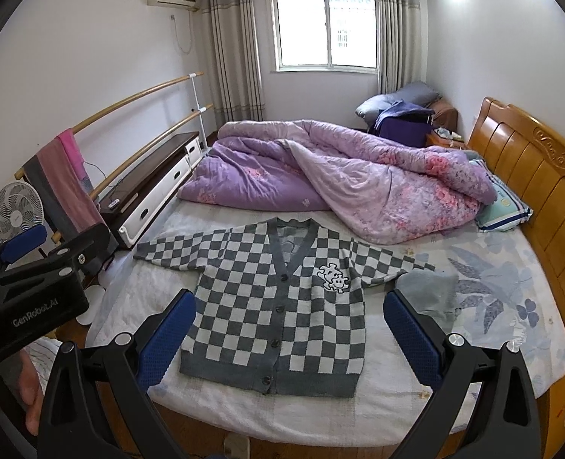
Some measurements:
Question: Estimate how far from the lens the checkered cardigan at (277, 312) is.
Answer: ~0.695 meters

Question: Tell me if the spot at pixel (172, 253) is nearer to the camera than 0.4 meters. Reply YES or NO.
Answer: NO

